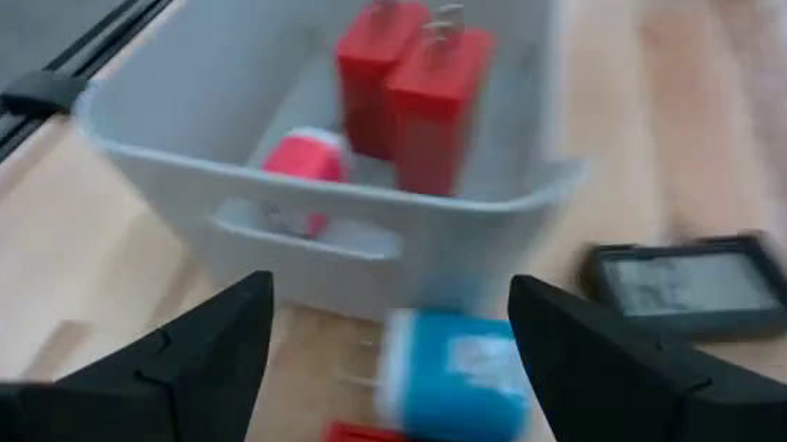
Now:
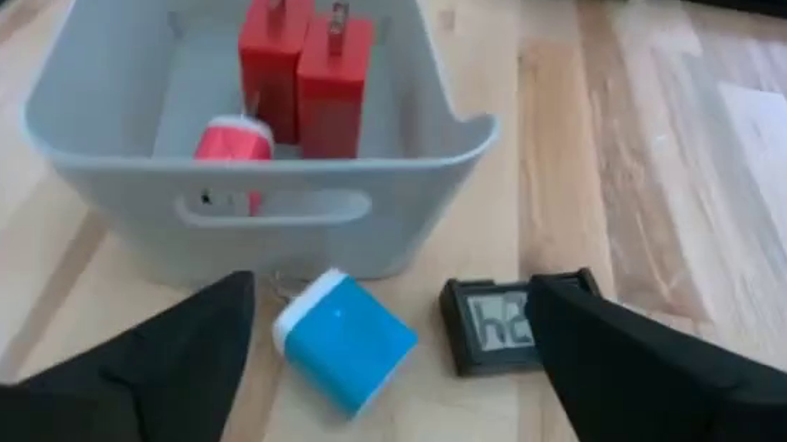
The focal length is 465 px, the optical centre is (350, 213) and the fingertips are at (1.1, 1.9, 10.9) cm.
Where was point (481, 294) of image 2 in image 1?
[626, 259]
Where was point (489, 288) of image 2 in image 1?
[631, 254]
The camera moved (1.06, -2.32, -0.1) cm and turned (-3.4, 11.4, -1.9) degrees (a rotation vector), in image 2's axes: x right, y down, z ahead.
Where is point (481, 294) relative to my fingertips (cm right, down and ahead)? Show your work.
Match in image 1: (626, 259)
Lens distortion: small
Corrected for the turn = (626, 259) rotated by (3.4, -11.4, 1.9) degrees = (511, 235)
Shift in y = 235 − 294 = -59 px
Pixels from centre = 235 − 213 = 22 px
Depth = (focal length × move down − pixels from centre × move ahead) / shift = (465 × (-2.32) − 22 × (-0.1)) / (-59) = (-1078.8 − (-2.2)) / (-59) = -1076.6 / (-59) = 18.2 cm
Right of the camera = (x − centre x) × depth / focal length = (481 − 350) × 18.2 / 465 = 5.1 cm
Down from the camera = (y − centre y) × depth / focal length = (294 − 213) × 18.2 / 465 = 3.2 cm
From the fingertips = (right, down, depth) − fingertips = (5.1, 3.2, 18.2) − (1.1, 1.9, 10.9) = (4.0, 1.3, 7.3) cm
Is that point where the fingertips would close? no
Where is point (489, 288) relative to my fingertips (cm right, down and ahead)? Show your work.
Match in image 1: (631, 254)
Lens distortion: small
Corrected for the turn = (631, 254) rotated by (3.4, -11.4, 1.9) degrees = (515, 231)
Shift in y = 231 − 288 = -57 px
Pixels from centre = 231 − 213 = 18 px
Depth = (focal length × move down − pixels from centre × move ahead) / shift = (465 × (-2.32) − 18 × (-0.1)) / (-57) = (-1078.8 − (-1.8)) / (-57) = -1077 / (-57) = 18.9 cm
Right of the camera = (x − centre x) × depth / focal length = (489 − 350) × 18.9 / 465 = 5.6 cm
Down from the camera = (y − centre y) × depth / focal length = (288 − 213) × 18.9 / 465 = 3.0 cm
From the fingertips = (right, down, depth) − fingertips = (5.6, 3.0, 18.9) − (1.1, 1.9, 10.9) = (4.5, 1.1, 8.0) cm
Is that point where the fingertips would close? no
